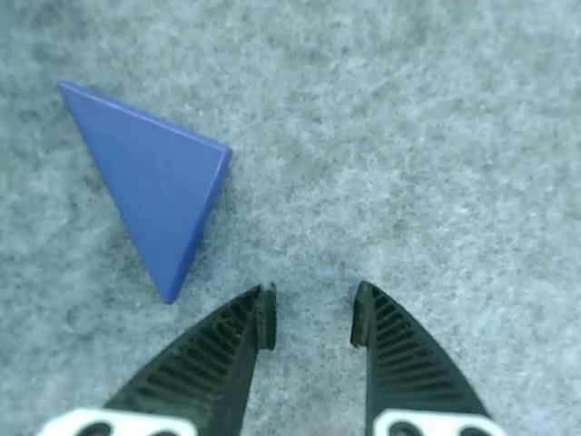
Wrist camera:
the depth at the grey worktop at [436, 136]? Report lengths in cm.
11.5
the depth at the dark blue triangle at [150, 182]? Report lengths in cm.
10.7
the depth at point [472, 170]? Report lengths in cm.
11.6
